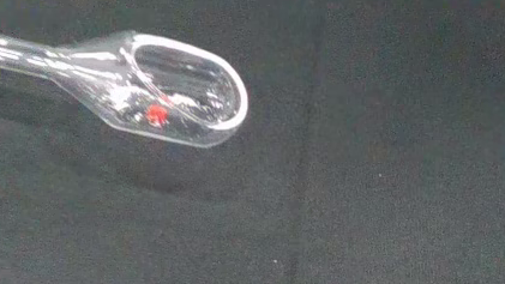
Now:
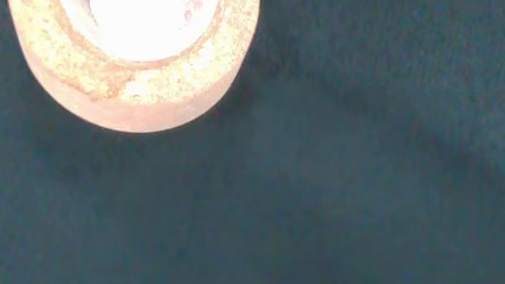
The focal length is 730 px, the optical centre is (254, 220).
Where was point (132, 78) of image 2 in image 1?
out of view
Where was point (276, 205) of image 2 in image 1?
out of view
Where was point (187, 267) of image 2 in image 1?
out of view
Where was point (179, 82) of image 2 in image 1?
out of view
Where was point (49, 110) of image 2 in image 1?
out of view
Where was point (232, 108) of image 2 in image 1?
out of view
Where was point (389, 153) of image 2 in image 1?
out of view
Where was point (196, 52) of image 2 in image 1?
out of view
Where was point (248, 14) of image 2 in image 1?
out of view
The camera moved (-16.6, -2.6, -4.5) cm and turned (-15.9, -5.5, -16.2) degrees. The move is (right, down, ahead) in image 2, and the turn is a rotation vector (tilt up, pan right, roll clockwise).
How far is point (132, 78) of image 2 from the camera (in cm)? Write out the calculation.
In image 1: out of view, so can't triangulate
Depth: about 22.6 cm
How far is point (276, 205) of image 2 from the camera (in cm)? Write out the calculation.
In image 1: out of view, so can't triangulate
Depth: about 25.8 cm
